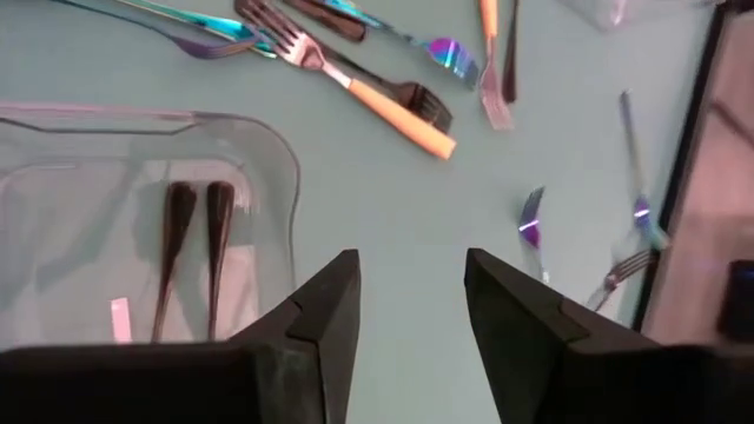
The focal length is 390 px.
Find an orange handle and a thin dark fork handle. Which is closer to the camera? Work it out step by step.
Orange handle: pixel (417, 130), depth ≈ 33.5 cm
Thin dark fork handle: pixel (182, 193), depth ≈ 26.7 cm
Comparison: 26.7 < 33.5
Closer to the camera: thin dark fork handle
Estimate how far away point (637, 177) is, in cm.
49.5
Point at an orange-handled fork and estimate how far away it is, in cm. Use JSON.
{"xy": [295, 46], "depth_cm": 29.3}
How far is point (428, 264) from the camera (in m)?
0.358
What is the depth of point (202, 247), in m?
0.274
